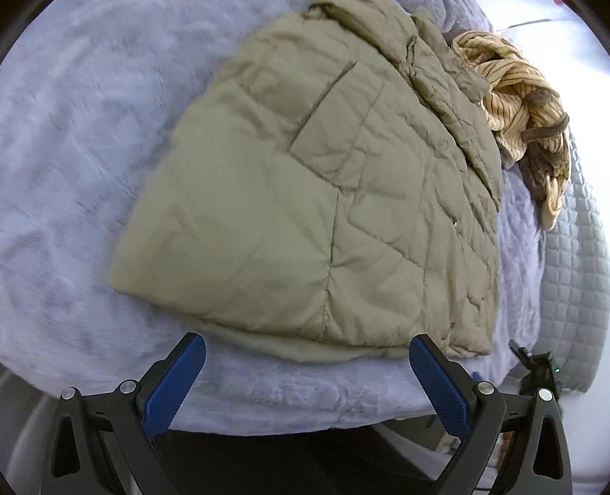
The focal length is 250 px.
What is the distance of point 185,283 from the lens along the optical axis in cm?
10.2

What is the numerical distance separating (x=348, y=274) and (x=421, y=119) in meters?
0.211

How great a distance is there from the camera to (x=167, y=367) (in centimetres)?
7.1

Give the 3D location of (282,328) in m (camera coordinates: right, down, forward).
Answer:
(-0.012, 0.043, 0.127)

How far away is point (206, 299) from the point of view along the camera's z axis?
0.351ft

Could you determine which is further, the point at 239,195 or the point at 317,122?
the point at 317,122

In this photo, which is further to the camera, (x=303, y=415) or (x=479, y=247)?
(x=479, y=247)

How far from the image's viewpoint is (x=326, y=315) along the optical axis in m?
0.141

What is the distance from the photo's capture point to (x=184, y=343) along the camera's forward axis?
0.088 metres

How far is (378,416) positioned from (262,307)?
183mm

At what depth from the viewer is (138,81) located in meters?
0.115

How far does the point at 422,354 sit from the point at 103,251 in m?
0.171

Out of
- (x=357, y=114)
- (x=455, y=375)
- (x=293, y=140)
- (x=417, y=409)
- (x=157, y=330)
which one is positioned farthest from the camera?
(x=417, y=409)

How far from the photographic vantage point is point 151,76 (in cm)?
12.0

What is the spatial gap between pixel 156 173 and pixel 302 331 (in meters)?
0.115

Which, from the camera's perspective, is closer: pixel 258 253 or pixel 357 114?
pixel 258 253

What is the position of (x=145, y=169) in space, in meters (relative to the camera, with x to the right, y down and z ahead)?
(-0.097, -0.049, 0.122)

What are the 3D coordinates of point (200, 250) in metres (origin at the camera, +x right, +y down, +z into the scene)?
(-0.048, 0.001, 0.105)

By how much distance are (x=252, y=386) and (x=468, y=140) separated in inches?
18.07

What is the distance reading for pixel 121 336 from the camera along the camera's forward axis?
10.3cm

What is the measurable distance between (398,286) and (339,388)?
0.093m

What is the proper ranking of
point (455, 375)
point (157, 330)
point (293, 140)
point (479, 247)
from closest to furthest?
1. point (455, 375)
2. point (157, 330)
3. point (293, 140)
4. point (479, 247)

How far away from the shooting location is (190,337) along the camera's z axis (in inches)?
3.67
